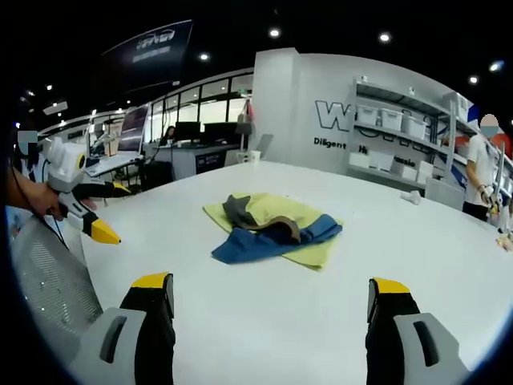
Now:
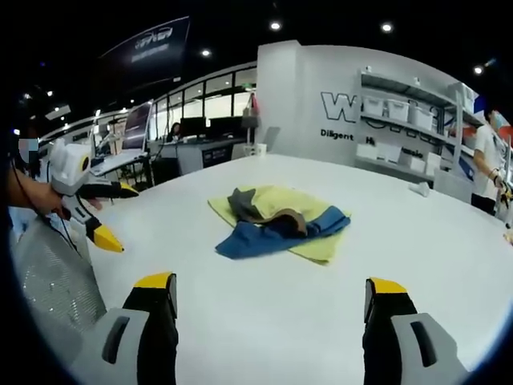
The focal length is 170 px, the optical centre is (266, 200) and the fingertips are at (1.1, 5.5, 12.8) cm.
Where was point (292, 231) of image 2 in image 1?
[286, 237]
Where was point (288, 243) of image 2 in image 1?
[282, 249]
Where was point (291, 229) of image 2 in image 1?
[285, 236]
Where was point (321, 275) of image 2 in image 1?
[314, 280]
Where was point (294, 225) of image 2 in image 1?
[288, 232]
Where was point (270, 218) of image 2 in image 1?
[265, 225]
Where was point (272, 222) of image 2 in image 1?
[267, 229]
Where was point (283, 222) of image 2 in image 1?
[277, 229]
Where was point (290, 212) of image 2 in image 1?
[284, 220]
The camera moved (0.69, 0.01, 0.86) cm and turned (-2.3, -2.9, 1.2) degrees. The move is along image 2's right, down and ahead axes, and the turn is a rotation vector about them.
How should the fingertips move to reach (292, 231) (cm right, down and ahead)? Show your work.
Same point in image 1: (286, 237)
Lens distortion: small
Without the rotation = (286, 237) rotated by (2.3, 2.9, -1.2) degrees = (295, 230)
Shift in x = 295 - 292 = 3 px, too small to triangulate
Depth ~ 31.1 cm
Right of the camera = (x - centre x) * depth / focal length = (292 - 266) * 31.1 / 170 = 4.8 cm
Down from the camera = (y - centre y) * depth / focal length = (231 - 200) * 31.1 / 170 = 5.7 cm
From the fingertips = (right, down, depth) - fingertips = (4.8, 5.7, 31.1) - (1.1, 5.5, 12.8) = (3.7, 0.2, 18.3) cm
Would the fingertips close on that exact spot? no
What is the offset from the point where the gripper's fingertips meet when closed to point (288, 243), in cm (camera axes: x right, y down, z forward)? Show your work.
Same point in image 1: (282, 249)
Lens distortion: small
Without the rotation = (282, 249) rotated by (2.3, 2.9, -1.2) degrees = (291, 242)
Shift in x = 291 - 288 = 3 px, too small to triangulate
Depth ~ 29.8 cm
Right of the camera ~ 3.9 cm
Down from the camera ~ 7.7 cm
From the fingertips = (right, down, depth) - fingertips = (3.9, 7.7, 29.8) - (1.1, 5.5, 12.8) = (2.8, 2.2, 17.0) cm
Would the fingertips close on that exact spot? no
